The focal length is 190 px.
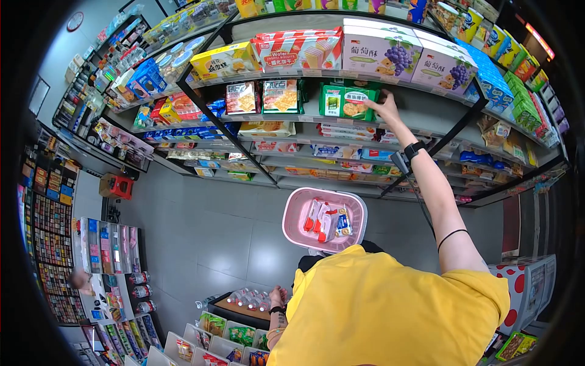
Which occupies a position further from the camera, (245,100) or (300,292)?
(245,100)

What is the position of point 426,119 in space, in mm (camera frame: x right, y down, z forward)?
(498, -243, 614)

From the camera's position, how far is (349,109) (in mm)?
567

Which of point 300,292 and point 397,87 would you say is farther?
point 397,87

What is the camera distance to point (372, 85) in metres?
0.537

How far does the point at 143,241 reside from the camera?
1660 mm

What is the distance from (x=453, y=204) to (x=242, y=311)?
1.446 m

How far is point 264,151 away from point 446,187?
34.96 inches

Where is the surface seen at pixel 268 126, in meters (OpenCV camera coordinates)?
(-0.154, -0.233, 0.792)

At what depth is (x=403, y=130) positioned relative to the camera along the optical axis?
1.498 ft

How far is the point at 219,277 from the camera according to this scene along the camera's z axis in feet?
5.015

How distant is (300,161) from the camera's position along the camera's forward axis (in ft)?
3.793

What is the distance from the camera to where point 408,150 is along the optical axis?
45.1 centimetres

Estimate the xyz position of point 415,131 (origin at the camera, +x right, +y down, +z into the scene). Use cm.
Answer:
(40.6, -17.3, 58.0)

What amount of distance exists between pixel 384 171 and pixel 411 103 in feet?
1.655

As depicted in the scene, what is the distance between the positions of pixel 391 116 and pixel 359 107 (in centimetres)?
12.4

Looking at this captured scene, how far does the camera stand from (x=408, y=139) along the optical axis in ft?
1.467

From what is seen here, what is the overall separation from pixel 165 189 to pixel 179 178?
283 millimetres

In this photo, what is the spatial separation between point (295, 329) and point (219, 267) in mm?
1638

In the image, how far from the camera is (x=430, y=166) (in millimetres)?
397

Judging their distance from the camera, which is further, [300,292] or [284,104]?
[284,104]
